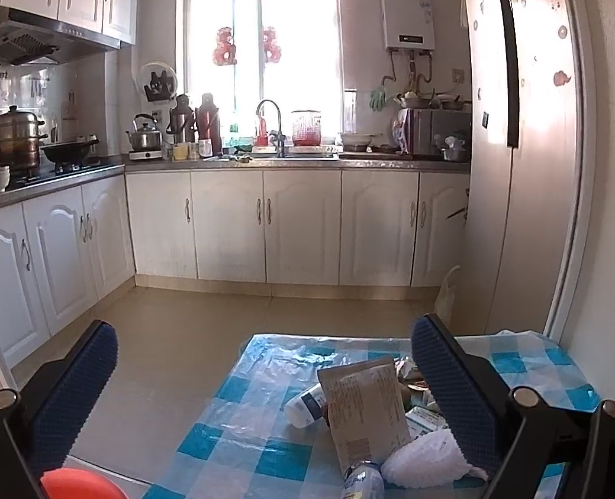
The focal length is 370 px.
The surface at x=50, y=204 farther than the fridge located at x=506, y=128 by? 0.253 m farther.
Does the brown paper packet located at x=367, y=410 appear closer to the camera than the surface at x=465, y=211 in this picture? Yep.
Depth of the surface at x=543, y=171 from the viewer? 0.811 m, roughly.
